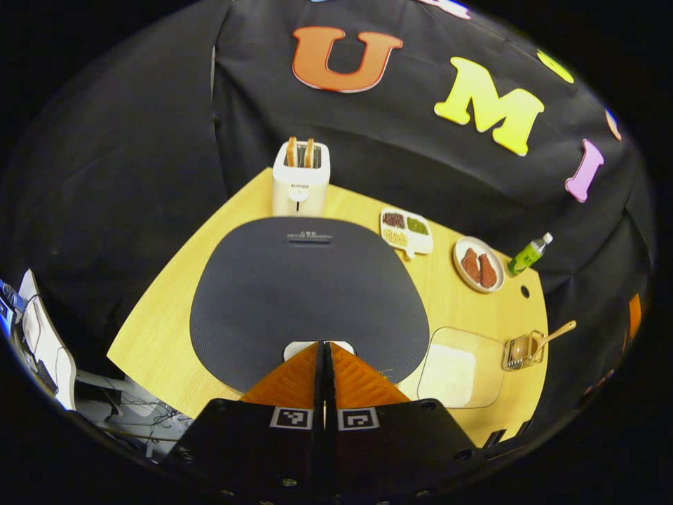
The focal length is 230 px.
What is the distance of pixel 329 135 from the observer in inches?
23.27

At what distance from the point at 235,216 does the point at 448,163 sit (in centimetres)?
61.8

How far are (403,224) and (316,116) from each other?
441mm

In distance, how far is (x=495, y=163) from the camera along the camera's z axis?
511mm

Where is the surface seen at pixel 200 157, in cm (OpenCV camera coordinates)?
(-46.9, -37.7, 60.4)

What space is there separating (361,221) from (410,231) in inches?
5.28

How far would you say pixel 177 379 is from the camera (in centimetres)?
23.3

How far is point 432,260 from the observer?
52.0 cm

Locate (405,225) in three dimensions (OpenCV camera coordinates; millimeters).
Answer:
(186, -83, 578)

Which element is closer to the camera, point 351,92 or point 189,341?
point 189,341

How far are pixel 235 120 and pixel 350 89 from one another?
401mm

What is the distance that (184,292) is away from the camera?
1.107 ft

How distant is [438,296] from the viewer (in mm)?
450

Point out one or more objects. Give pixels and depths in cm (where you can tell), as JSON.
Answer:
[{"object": "rice cooker", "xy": [305, 294]}, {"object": "green bottle", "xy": [528, 254]}, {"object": "white toaster", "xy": [300, 179], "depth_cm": 38.9}, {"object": "wire chopstick holder", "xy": [519, 351]}, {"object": "white button", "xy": [294, 349]}, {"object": "wooden spoon", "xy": [556, 332]}]

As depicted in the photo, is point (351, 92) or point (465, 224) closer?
point (351, 92)

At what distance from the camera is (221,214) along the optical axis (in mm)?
479

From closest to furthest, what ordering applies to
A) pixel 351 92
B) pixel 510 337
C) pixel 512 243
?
pixel 510 337, pixel 351 92, pixel 512 243

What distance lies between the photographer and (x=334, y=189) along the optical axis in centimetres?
63.5
